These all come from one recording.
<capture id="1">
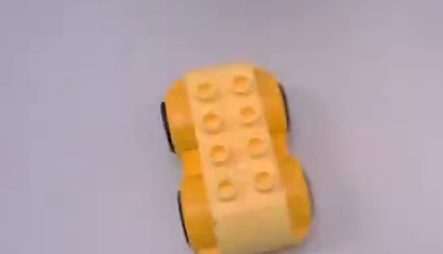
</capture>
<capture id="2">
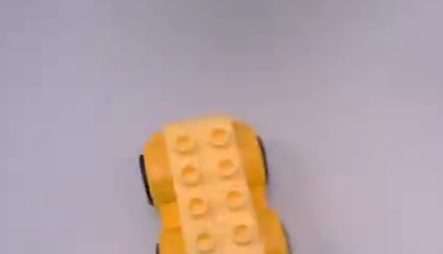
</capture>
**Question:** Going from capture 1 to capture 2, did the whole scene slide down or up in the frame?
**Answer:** Down

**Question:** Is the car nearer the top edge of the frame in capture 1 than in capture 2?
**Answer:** Yes

